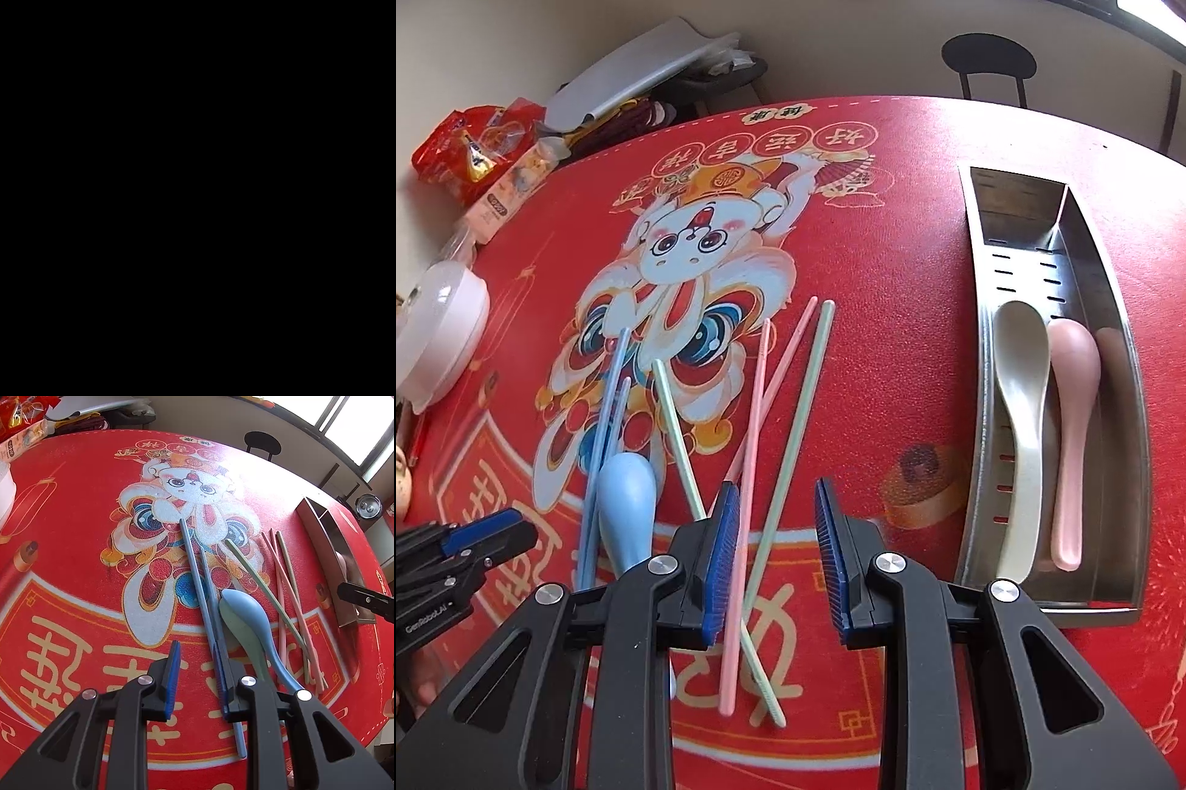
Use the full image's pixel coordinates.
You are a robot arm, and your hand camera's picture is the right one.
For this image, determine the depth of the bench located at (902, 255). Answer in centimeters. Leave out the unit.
24.3
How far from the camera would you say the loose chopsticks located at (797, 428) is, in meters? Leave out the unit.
0.201
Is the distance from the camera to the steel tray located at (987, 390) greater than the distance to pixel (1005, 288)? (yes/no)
No
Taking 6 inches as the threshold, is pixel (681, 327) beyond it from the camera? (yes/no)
Yes
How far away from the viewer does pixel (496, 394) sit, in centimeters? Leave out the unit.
29.9
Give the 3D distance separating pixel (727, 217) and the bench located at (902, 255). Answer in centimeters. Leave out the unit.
16.3
